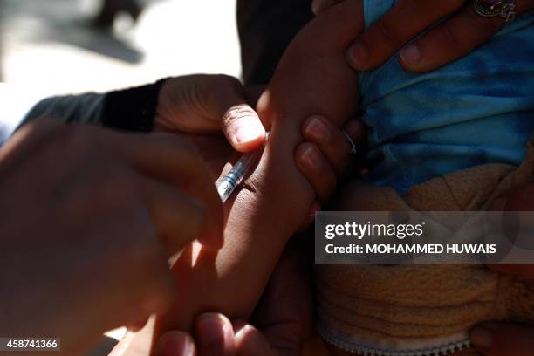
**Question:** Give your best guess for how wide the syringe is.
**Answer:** about 0.9 cm

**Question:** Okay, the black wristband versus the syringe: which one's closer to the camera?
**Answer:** the syringe

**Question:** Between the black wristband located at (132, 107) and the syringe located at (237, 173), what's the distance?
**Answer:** about 14.0 cm

